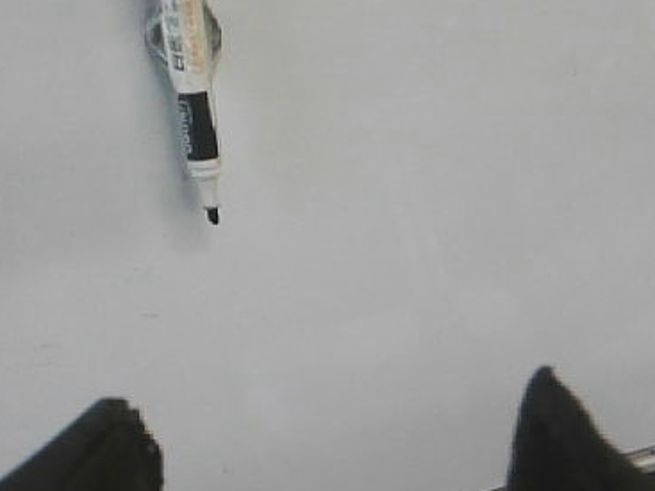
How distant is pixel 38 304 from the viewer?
15.73 inches

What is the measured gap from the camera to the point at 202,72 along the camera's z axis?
35.5cm

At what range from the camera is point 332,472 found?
1.549 feet

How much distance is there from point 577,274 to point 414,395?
107 millimetres

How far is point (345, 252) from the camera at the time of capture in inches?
16.79

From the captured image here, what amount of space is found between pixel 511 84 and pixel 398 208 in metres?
0.078

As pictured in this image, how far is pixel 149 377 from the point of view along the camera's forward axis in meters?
0.427

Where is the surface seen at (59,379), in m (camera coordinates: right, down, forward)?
(-0.127, 0.064, 0.416)

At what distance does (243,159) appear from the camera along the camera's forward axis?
1.303ft

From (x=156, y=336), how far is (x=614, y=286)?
0.242 metres

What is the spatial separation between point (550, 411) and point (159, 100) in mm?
299

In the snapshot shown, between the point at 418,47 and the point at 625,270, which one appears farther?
the point at 625,270

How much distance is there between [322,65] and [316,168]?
48 mm

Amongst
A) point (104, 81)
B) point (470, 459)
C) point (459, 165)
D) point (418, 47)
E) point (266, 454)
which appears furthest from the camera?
point (470, 459)

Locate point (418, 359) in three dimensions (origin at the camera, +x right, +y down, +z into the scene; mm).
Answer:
(48, 60, 459)

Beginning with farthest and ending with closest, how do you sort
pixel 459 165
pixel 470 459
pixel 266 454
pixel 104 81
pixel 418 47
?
pixel 470 459, pixel 266 454, pixel 459 165, pixel 418 47, pixel 104 81

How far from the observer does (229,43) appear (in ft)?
1.236

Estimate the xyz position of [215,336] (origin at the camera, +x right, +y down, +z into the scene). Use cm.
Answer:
(-5.5, 4.4, 42.7)

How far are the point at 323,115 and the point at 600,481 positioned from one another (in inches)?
12.53

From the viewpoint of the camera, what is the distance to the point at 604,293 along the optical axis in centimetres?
46.9

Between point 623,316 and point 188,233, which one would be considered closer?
point 188,233

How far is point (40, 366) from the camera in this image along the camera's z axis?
0.412 meters

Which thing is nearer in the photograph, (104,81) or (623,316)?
(104,81)
